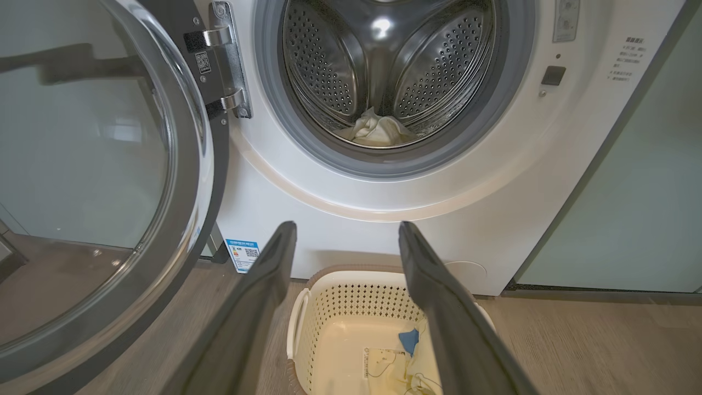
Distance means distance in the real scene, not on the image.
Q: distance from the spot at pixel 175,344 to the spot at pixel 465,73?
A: Estimated: 0.720 meters.
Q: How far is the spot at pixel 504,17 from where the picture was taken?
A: 0.288 meters from the camera.
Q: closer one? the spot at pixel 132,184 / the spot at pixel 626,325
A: The spot at pixel 132,184 is closest.
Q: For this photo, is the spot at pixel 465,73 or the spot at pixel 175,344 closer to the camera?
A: the spot at pixel 465,73
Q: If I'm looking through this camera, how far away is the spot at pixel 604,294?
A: Roughly 0.603 meters from the viewpoint.
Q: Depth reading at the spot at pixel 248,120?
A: Maybe 0.395 meters.
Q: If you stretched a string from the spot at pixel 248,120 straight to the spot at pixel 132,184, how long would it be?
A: 0.171 meters or so.
